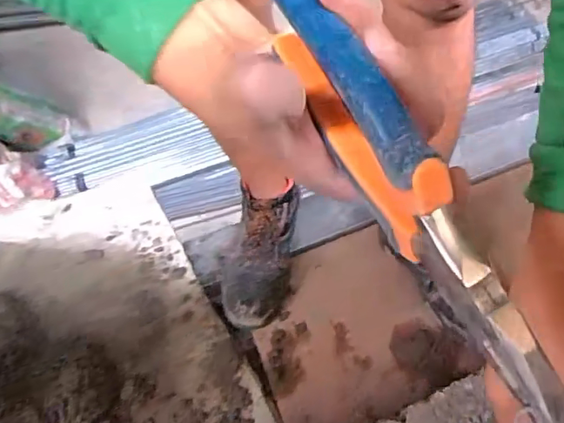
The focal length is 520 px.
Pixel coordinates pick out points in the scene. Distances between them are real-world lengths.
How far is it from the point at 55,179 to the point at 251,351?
1.995 meters

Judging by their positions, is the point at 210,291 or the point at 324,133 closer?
the point at 324,133

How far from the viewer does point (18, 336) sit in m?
0.819

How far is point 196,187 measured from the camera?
2.509m

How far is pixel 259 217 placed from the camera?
822 millimetres

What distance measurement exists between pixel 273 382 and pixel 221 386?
74 millimetres

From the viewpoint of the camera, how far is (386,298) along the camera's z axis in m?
0.834

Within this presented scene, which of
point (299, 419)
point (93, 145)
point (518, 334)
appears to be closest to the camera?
point (518, 334)

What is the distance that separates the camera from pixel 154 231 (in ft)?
3.140

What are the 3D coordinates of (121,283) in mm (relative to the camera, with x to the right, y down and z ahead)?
(-250, 114, 904)

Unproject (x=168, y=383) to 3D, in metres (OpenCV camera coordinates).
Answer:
(-0.158, 0.248, 0.810)

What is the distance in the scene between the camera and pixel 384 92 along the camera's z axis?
184 mm

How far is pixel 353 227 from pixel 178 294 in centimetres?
31.2

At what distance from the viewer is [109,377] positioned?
81.1cm

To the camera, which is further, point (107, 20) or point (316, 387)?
point (316, 387)

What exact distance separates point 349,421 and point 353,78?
659mm

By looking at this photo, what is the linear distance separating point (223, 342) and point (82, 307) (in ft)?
0.735

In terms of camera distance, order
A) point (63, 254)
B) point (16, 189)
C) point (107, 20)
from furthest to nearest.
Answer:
point (16, 189) → point (63, 254) → point (107, 20)

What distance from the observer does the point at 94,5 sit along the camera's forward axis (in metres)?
0.281

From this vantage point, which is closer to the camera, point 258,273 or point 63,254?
point 258,273

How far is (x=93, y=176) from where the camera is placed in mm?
2652

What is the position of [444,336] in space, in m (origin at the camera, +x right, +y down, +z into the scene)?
(0.249, 0.192, 0.775)

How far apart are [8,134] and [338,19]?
2.645 metres
